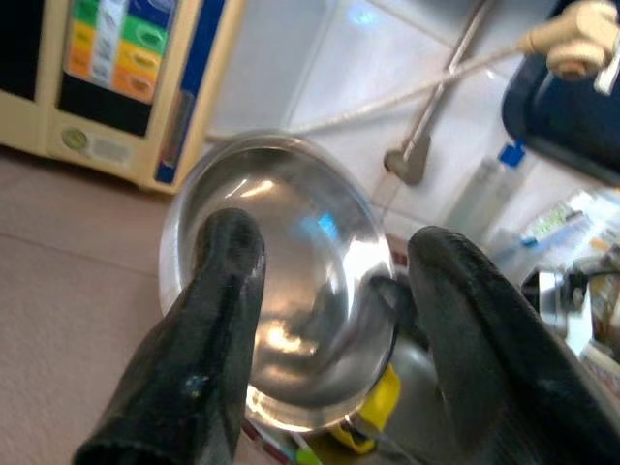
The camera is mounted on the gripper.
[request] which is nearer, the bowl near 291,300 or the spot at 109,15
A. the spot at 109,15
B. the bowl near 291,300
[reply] B. the bowl near 291,300
